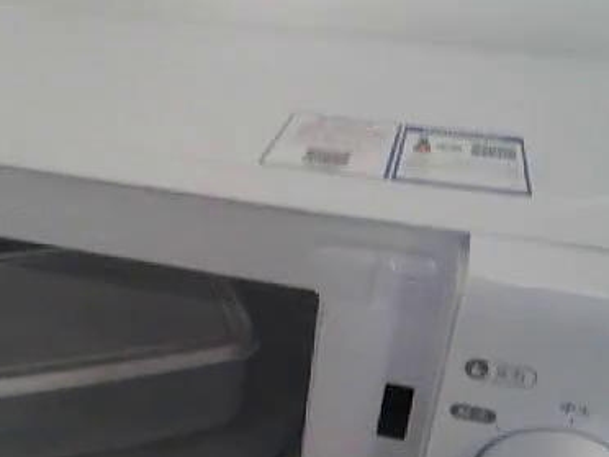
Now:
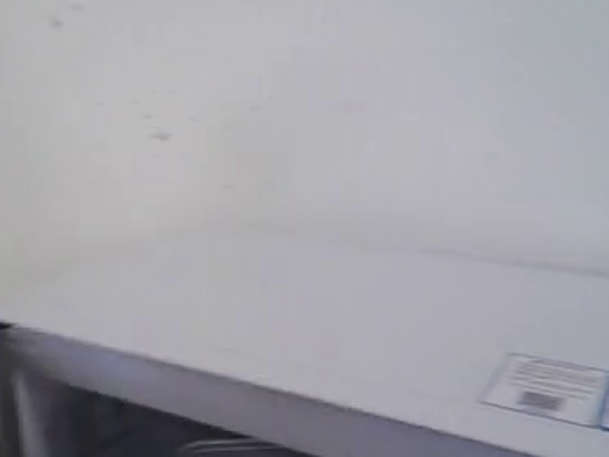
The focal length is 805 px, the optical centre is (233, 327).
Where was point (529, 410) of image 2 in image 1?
[315, 166]
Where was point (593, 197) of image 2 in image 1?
out of view
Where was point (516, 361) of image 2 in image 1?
[296, 120]
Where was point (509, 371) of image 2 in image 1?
[290, 130]
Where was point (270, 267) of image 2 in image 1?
[6, 32]
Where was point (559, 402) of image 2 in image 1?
[346, 156]
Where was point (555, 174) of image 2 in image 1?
out of view
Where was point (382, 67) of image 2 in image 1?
out of view
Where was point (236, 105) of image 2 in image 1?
out of view
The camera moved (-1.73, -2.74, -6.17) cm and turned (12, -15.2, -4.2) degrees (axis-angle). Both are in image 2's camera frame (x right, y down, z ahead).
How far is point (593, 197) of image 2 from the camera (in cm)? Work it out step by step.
Same point in image 1: out of view, so can't triangulate
Estimated depth ≈ 53.0 cm
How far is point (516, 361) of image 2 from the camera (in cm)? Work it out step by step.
Same point in image 1: (296, 120)
Lens distortion: small
Without the rotation = (296, 120) rotated by (-12, 15.2, 4.2) degrees = (525, 300)
Parallax in y = 300 − 361 = -61 px
Pixels from centre = 300 − 327 = -27 px
Depth = (focal length × move down − pixels from centre × move ahead) ÷ parallax = (805 × (-2.74) − (-27) × (-6.17)) ÷ (-61) = (-2205.7 − 166.59) ÷ (-61) = -2372.29 ÷ (-61) = 38.9 cm
